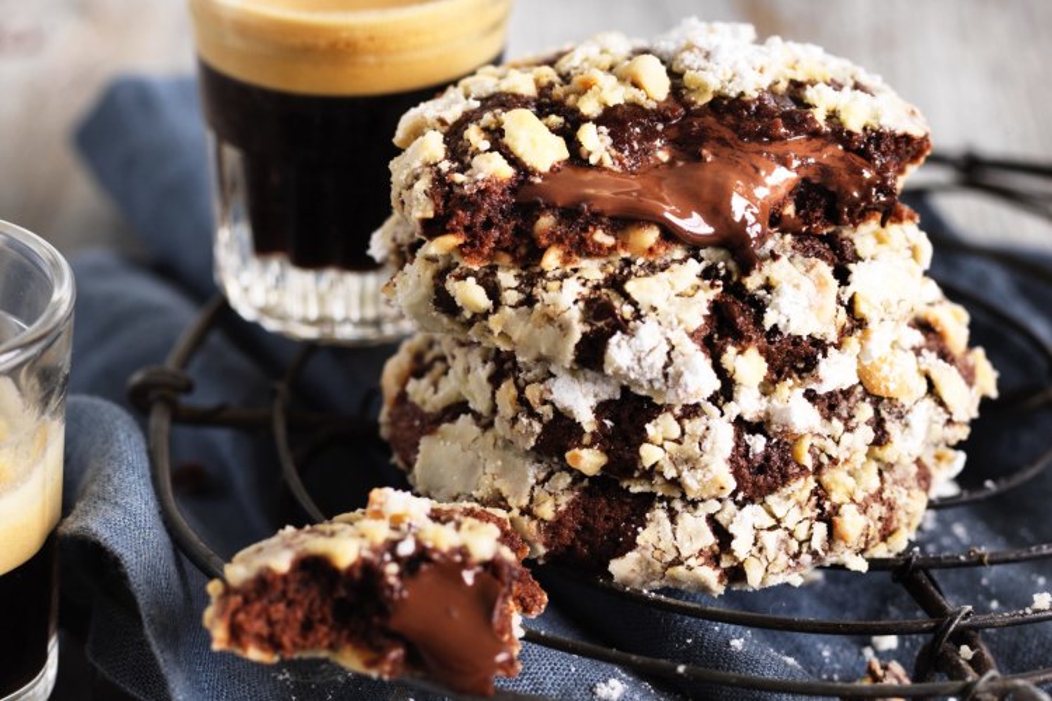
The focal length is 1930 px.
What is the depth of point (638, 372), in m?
0.291
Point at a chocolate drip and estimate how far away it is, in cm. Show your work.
Position in the image: (718, 185)
Opposite edges: (516, 196), (892, 188)
Size in the image = √((892 − 516)² + (196 − 188)²) = 376 px
Actual size ≈ 5.8 cm
Depth = focal length × actual size ÷ size in the image = 1930 × 5.8 ÷ 376 = 29.8 cm
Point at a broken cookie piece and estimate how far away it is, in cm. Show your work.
Position in the image: (385, 593)
Opposite edges: (211, 596), (542, 590)
Size in the image = √((542 − 211)² + (596 − 590)²) = 331 px
Actual size ≈ 4.8 cm
Depth = focal length × actual size ÷ size in the image = 1930 × 4.8 ÷ 331 = 28.0 cm
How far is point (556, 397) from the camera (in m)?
0.299
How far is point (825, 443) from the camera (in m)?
0.305
